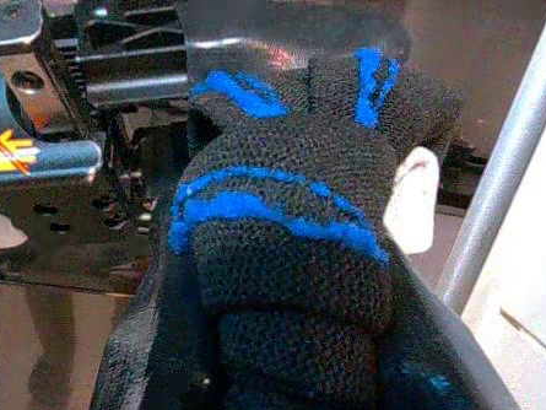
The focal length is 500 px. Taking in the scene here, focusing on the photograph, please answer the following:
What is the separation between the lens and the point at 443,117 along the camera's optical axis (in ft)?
0.31

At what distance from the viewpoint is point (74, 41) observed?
0.10m

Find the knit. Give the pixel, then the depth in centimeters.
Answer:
[288, 235], 6.1 centimeters

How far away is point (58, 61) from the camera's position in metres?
0.10

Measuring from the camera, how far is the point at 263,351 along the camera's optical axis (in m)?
0.06

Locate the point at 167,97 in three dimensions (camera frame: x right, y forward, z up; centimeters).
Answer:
(-2.2, 10.3, 2.3)

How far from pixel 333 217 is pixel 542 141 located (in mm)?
337

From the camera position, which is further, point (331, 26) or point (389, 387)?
point (331, 26)

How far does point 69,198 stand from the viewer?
0.11m

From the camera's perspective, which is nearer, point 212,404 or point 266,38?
point 212,404

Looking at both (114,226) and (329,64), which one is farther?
(114,226)

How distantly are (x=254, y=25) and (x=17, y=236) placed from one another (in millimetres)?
83

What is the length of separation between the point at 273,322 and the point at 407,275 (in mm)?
22

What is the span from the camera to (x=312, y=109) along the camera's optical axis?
0.253 ft

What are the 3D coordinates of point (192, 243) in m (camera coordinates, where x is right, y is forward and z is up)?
(-0.011, 0.066, -0.005)

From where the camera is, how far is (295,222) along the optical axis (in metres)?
0.06

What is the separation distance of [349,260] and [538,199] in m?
0.33

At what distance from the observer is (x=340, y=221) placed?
0.206 ft
